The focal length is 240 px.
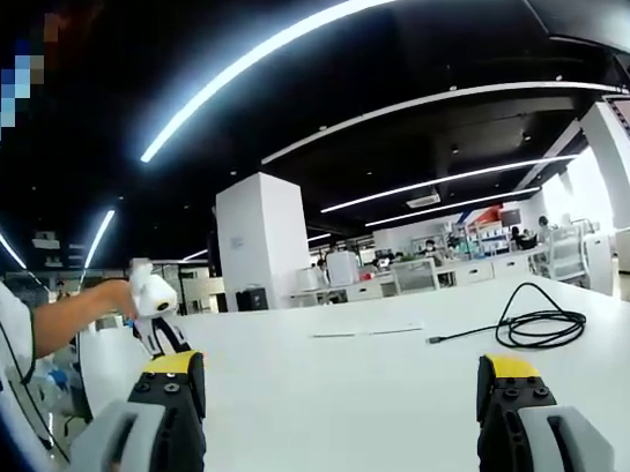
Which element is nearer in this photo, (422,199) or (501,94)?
(501,94)

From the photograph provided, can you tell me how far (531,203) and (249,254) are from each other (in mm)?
6896

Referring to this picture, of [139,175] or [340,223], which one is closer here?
[139,175]

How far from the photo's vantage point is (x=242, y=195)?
3.789 metres

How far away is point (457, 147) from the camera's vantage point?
12.118 ft

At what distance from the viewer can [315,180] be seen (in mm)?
4604

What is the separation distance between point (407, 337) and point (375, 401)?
0.846 feet

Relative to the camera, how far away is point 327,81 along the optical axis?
7.690 feet

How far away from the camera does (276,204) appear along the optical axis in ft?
12.418

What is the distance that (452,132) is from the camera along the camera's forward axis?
326.3 centimetres

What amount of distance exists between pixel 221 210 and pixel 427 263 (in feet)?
11.112

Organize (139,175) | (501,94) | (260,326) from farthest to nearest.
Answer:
(139,175) → (501,94) → (260,326)

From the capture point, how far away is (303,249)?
4052mm

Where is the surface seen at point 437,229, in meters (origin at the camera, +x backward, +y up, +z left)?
(-5.346, 0.203, -2.933)

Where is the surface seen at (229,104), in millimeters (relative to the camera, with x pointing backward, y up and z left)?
(-2415, 1533, 1023)

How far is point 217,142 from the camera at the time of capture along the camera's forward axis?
3013 millimetres

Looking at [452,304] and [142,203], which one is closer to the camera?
[452,304]

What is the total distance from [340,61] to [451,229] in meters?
4.695

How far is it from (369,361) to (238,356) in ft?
1.094

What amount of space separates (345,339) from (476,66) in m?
3.245

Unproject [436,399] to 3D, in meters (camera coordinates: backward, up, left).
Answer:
(-0.199, -0.181, -0.130)

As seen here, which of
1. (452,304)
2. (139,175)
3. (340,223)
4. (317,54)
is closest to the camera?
(452,304)

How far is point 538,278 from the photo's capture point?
586mm
